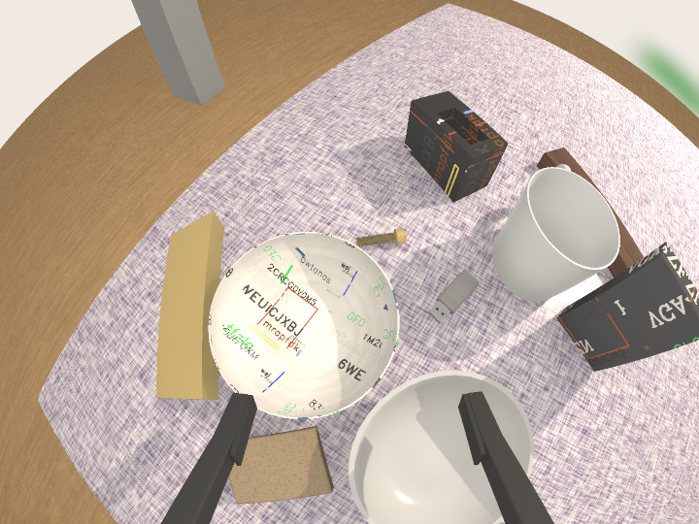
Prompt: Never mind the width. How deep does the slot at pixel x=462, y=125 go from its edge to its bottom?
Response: 0.015 m

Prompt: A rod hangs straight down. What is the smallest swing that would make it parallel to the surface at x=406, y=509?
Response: 47 degrees

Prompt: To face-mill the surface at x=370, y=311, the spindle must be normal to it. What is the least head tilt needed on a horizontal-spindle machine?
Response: 55 degrees

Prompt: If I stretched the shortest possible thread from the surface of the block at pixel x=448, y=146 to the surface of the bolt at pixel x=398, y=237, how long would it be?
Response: 0.059 m

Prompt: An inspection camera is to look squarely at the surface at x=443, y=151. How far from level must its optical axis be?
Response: 0 degrees

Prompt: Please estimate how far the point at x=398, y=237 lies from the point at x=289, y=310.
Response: 0.097 m

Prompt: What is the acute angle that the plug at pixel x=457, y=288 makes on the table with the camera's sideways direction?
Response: 43 degrees

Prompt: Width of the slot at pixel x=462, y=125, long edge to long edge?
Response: 0.022 m

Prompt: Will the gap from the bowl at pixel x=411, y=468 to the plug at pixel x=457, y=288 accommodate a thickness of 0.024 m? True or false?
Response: True

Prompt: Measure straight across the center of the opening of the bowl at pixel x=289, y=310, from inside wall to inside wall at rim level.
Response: 0.118 m

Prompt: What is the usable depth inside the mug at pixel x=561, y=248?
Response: 0.073 m

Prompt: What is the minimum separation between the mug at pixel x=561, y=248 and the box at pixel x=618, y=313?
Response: 0.010 m

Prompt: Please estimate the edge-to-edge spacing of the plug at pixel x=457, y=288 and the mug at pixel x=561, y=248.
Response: 0.022 m

